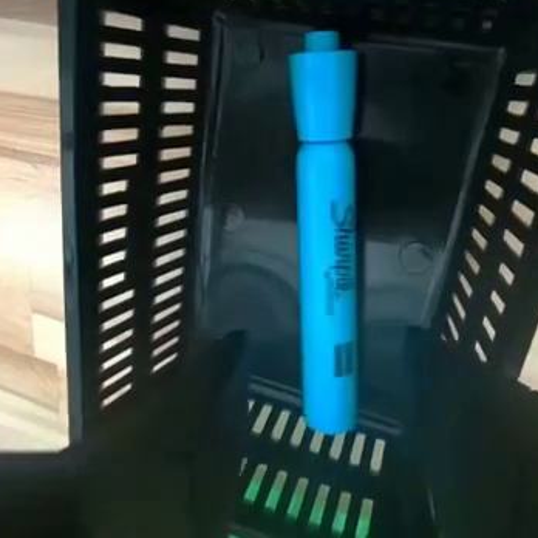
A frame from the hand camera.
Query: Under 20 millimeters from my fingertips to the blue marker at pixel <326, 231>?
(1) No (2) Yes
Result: 1
